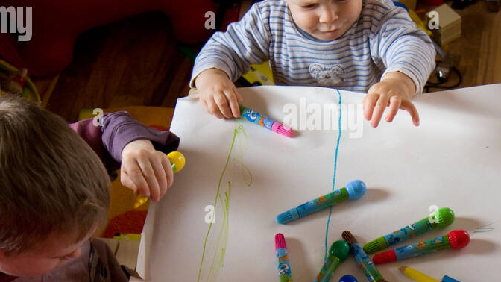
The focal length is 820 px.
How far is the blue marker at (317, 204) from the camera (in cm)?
101.8
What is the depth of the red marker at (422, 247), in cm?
96.0
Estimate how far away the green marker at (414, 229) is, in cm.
97.9
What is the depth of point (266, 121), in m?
1.130
